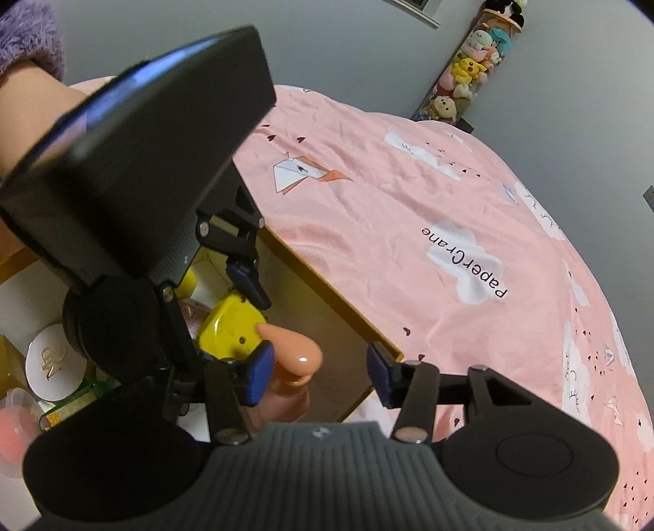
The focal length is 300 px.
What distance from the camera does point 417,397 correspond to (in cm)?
7.5

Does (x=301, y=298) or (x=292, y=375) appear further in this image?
(x=301, y=298)

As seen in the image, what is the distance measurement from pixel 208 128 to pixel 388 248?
1.177ft

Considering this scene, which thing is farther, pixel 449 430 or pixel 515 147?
pixel 515 147

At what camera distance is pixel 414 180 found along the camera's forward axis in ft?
1.661

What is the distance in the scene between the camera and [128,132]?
0.045 meters

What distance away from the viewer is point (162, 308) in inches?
4.97

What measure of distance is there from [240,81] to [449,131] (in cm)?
100.0

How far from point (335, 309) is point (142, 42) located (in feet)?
3.893

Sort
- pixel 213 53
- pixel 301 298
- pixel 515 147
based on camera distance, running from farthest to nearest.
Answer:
pixel 515 147 > pixel 301 298 > pixel 213 53

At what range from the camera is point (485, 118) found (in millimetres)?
1538

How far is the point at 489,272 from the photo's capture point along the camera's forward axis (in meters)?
0.416

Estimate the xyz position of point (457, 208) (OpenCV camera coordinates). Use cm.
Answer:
(23.0, -11.3, 48.2)

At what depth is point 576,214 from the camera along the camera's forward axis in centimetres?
126.4

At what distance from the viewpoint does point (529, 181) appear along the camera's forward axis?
4.772 ft

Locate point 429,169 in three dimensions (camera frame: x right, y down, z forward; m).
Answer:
(0.196, -0.192, 0.517)

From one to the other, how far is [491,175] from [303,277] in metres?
0.786
